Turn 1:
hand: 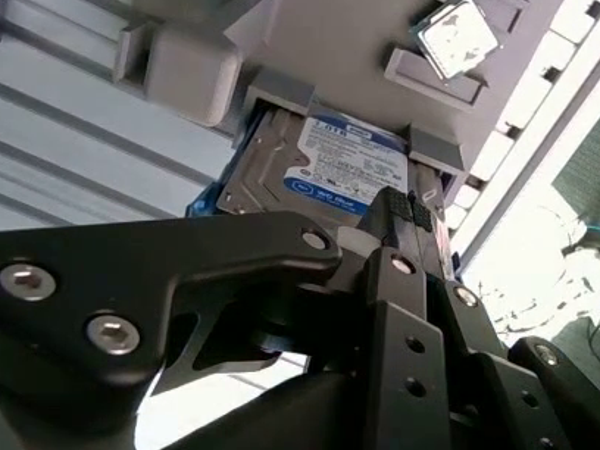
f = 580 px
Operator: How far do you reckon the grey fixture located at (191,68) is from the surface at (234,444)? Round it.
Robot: about 7 in
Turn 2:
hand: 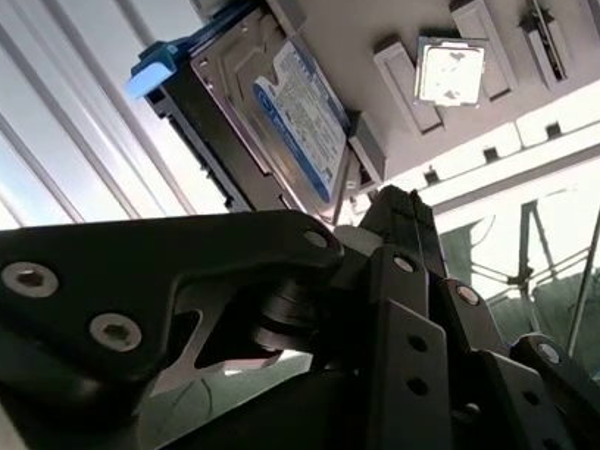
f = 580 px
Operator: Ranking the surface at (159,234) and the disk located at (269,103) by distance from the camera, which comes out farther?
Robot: the disk located at (269,103)
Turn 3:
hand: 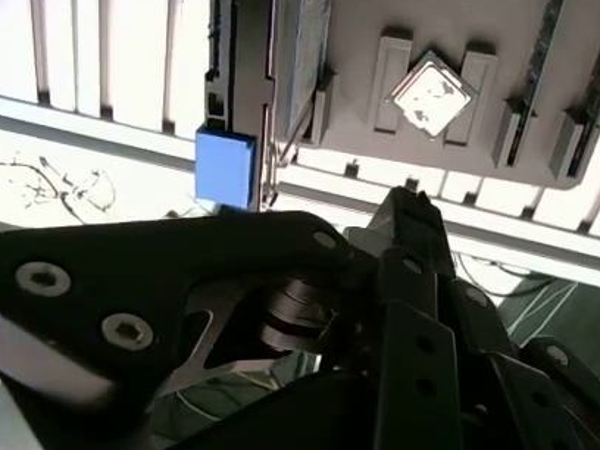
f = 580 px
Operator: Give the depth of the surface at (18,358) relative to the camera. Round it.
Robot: about 3 in
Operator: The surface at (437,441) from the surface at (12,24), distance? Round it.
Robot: about 15 in
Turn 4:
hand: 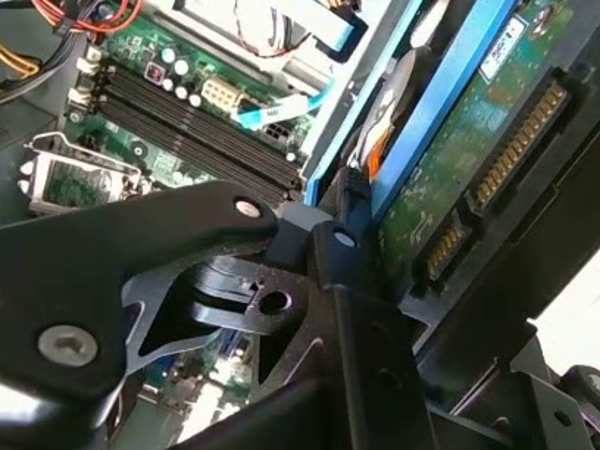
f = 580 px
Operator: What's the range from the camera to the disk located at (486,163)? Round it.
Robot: about 4 in
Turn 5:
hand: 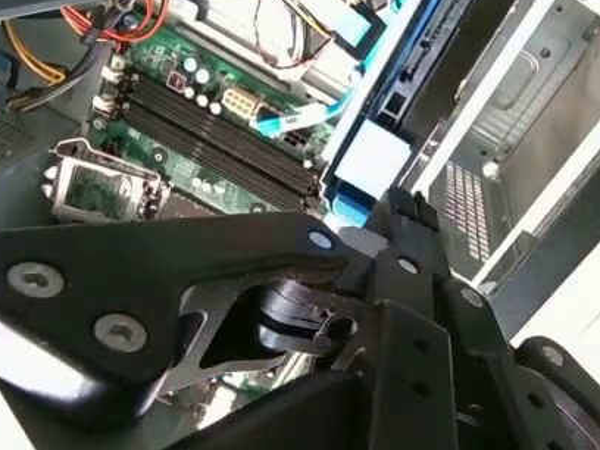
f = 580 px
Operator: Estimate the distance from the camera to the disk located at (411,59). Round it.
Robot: about 8 in
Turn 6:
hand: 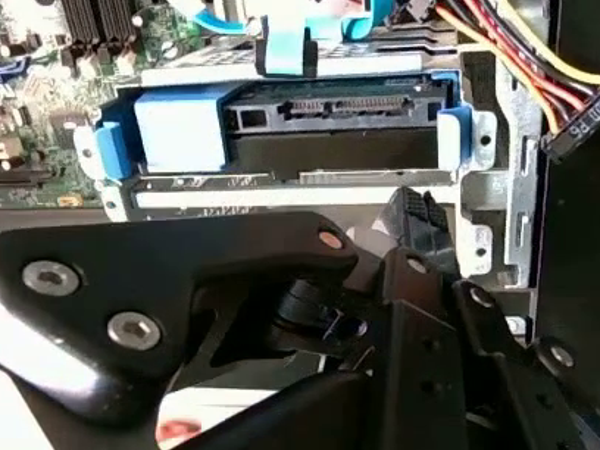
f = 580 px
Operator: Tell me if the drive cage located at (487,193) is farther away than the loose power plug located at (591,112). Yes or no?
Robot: yes
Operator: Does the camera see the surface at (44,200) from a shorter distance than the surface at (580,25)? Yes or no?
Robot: no
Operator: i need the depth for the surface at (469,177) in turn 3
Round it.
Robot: about 15 in
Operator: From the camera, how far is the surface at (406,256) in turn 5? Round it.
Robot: about 5 in
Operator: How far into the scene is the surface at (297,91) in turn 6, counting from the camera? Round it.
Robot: about 7 in
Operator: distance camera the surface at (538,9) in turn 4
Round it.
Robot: about 4 in
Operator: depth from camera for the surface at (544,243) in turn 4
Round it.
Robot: about 4 in
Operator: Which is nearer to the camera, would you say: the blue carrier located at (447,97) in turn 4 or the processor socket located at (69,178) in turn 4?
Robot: the blue carrier
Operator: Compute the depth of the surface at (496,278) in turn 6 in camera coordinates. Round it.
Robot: about 7 in
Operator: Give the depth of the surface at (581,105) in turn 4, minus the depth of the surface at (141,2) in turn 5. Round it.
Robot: -11 in
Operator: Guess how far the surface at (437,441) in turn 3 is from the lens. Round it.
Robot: about 3 in
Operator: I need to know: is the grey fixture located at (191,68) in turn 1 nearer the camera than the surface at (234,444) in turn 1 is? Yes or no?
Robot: no
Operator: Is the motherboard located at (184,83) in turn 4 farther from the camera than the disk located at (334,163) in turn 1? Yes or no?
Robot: yes
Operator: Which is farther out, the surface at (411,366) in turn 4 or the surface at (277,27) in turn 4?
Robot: the surface at (277,27) in turn 4
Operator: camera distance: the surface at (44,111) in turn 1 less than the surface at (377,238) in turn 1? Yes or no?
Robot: no
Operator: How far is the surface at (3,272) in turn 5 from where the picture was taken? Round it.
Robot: about 3 in
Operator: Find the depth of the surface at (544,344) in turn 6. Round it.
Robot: about 5 in
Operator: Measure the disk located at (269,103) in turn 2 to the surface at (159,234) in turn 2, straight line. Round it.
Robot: about 6 in
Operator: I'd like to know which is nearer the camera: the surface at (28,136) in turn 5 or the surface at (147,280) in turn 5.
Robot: the surface at (147,280) in turn 5
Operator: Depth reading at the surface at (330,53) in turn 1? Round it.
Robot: about 13 in
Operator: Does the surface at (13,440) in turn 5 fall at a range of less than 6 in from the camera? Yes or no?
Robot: yes
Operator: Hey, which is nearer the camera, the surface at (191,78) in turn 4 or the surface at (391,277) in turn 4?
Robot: the surface at (391,277) in turn 4
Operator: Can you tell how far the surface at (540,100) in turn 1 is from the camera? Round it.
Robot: about 13 in
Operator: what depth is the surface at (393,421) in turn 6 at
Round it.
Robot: about 3 in
